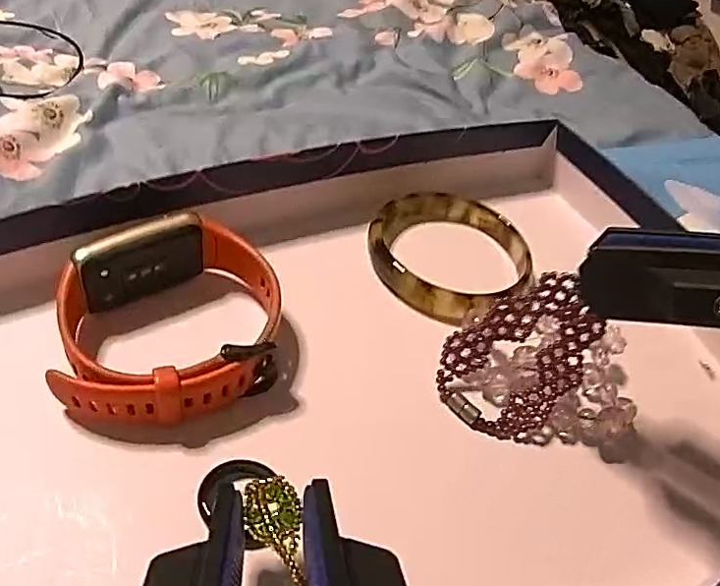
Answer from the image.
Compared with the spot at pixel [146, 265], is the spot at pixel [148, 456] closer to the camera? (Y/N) Y
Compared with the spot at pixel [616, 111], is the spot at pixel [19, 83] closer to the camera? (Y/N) Y
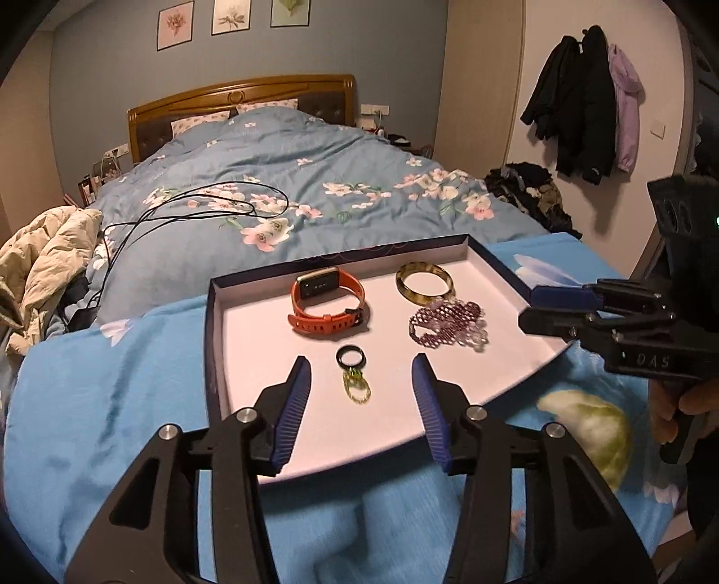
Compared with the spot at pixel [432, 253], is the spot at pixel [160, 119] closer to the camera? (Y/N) N
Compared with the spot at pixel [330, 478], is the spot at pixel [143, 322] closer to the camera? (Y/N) N
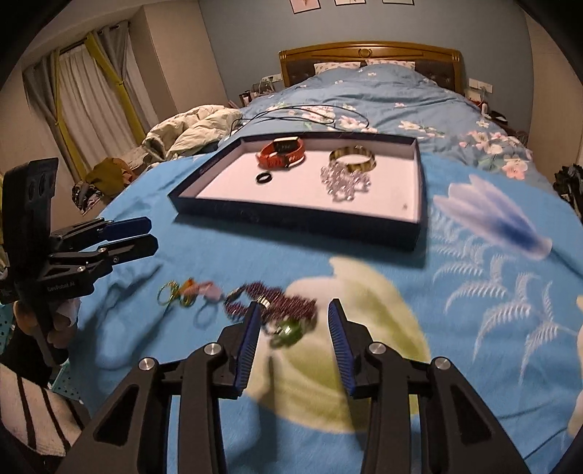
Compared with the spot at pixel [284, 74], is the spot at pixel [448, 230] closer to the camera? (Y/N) Y
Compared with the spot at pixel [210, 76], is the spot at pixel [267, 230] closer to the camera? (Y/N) Y
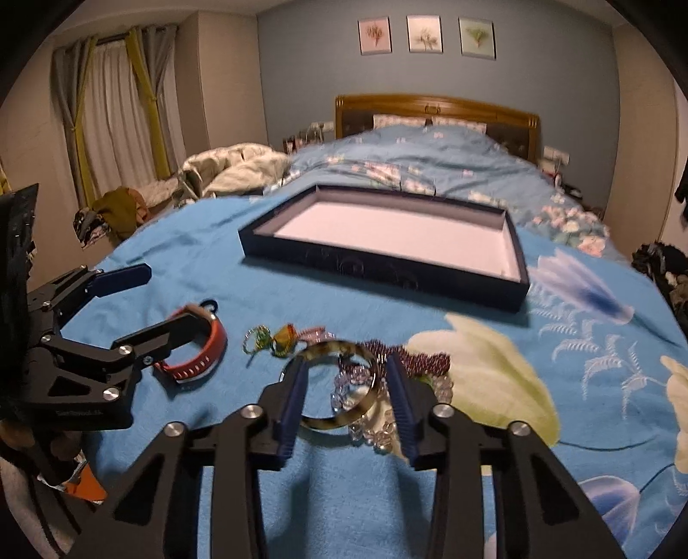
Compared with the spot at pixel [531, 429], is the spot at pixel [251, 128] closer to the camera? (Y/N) N
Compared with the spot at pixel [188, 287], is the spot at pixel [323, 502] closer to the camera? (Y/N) Y
